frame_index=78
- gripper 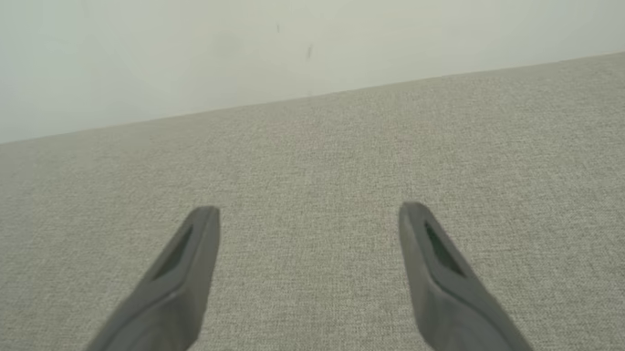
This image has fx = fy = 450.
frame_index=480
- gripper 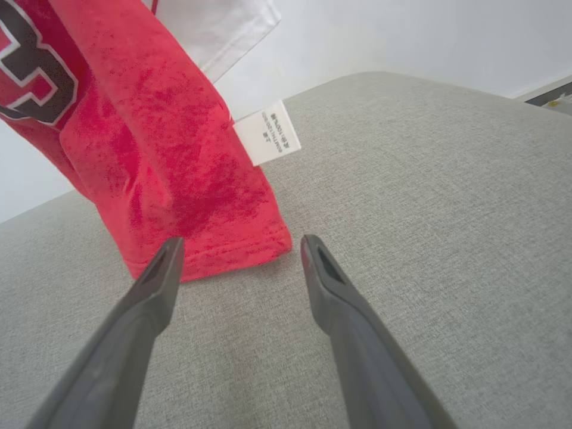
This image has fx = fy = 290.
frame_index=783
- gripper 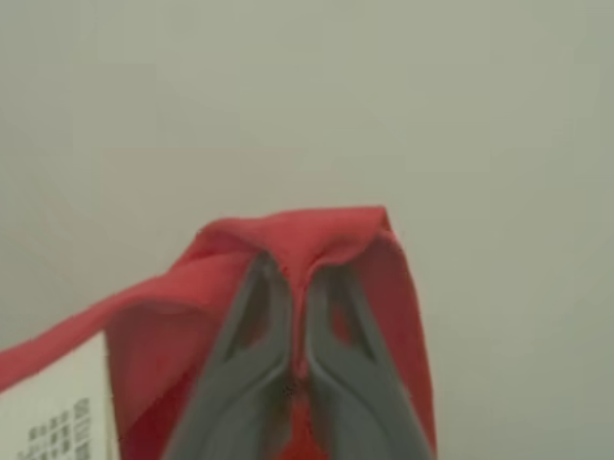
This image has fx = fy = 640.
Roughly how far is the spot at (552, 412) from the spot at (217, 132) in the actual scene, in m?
Approximately 0.280 metres.

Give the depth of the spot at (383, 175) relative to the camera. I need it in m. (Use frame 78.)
Estimated at 0.277 metres.

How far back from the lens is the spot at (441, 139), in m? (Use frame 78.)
0.299 metres, roughly.

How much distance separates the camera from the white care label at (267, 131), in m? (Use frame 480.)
Close to 0.156 metres.

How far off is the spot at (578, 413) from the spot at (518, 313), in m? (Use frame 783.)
It's about 0.084 metres.

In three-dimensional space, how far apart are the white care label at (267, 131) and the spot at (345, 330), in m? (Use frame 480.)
About 0.113 metres, straight-line.

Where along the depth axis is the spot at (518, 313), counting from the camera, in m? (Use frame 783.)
About 0.393 metres.

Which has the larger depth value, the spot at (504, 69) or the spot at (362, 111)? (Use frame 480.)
The spot at (504, 69) is more distant.

